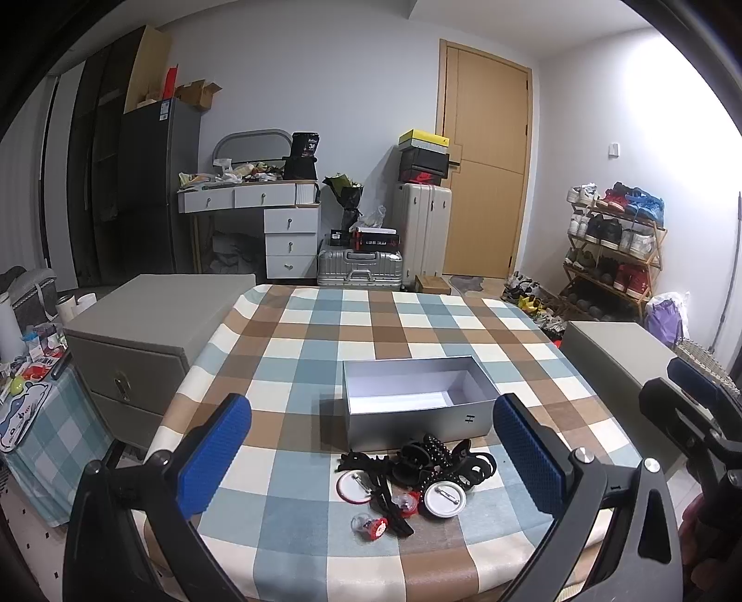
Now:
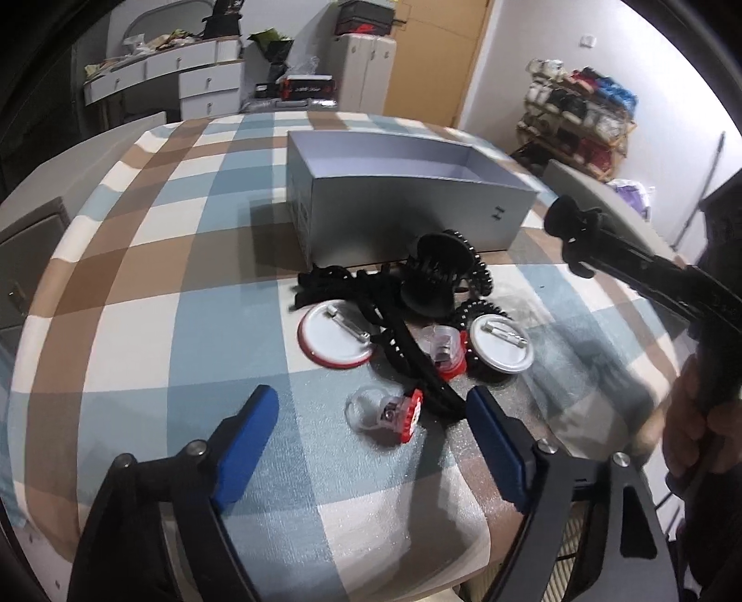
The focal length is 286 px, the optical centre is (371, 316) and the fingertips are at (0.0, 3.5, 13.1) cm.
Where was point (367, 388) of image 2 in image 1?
[363, 513]
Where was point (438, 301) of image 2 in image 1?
[413, 477]
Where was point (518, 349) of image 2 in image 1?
[453, 504]
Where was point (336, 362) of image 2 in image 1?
[352, 500]
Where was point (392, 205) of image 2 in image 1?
[397, 424]
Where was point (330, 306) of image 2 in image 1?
[355, 473]
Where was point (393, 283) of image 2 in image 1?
[389, 466]
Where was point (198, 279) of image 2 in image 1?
[286, 444]
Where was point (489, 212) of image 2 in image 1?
[463, 418]
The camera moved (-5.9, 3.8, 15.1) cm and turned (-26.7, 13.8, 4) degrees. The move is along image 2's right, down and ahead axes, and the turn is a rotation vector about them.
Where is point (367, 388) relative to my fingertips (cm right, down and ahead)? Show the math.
Match in image 1: (363, 513)
Lens distortion: too large to triangulate
Depth: about 13.3 cm
Right of the camera = (x - centre x) * depth / focal length = (367 - 371) * 13.3 / 286 = -0.2 cm
Down from the camera = (y - centre y) * depth / focal length = (388 - 316) * 13.3 / 286 = 3.3 cm
From the fingertips = (right, down, depth) - fingertips = (-0.2, 3.3, 13.3) - (0.0, 3.5, 13.1) = (-0.2, -0.2, 0.2) cm
Between the fingers? yes
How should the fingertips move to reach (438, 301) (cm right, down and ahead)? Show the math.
Match in image 1: (413, 477)
Lens distortion: too large to triangulate
Depth: about 15.6 cm
Right of the camera = (x - centre x) * depth / focal length = (438 - 371) * 15.6 / 286 = 3.7 cm
Down from the camera = (y - centre y) * depth / focal length = (301 - 316) * 15.6 / 286 = -0.8 cm
From the fingertips = (right, down, depth) - fingertips = (3.7, -0.8, 15.6) - (0.0, 3.5, 13.1) = (3.7, -4.3, 2.5) cm
Between the fingers? no
